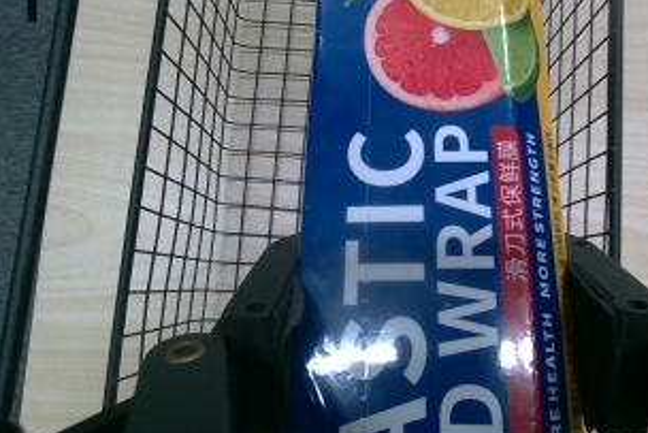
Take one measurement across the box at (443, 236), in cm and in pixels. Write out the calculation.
True span ≈ 4.9 cm
Opposite edges: (301, 236), (563, 236)
Span in pixels = 563 - 301 = 262 px
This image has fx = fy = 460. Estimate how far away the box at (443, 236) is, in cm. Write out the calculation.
Depth = focal length × true span / span in pixels = 460 × 4.9 / 262 = 8.6 cm
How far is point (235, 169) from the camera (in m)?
0.215
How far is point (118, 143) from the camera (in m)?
0.216
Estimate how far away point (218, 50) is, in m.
0.218
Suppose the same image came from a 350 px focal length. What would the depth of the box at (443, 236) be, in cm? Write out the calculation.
Depth = focal length × true span / span in pixels = 350 × 4.9 / 262 = 6.5 cm
